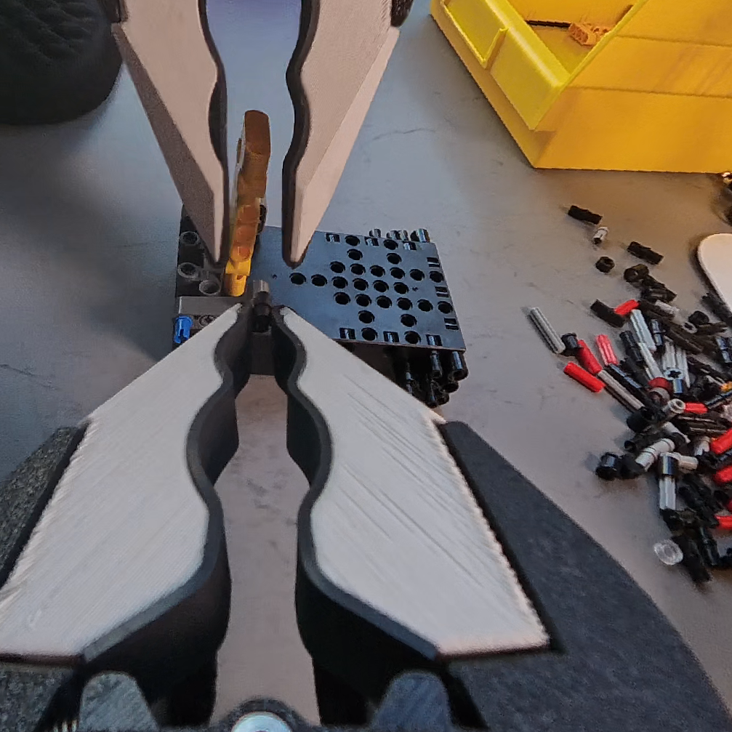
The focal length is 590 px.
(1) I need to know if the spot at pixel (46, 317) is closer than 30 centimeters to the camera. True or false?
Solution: True.
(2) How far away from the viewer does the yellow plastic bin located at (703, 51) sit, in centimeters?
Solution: Around 30.9 centimeters.
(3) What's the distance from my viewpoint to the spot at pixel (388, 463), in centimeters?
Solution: Around 9.0 centimeters.
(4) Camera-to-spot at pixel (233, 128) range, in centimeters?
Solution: Around 30.4 centimeters.
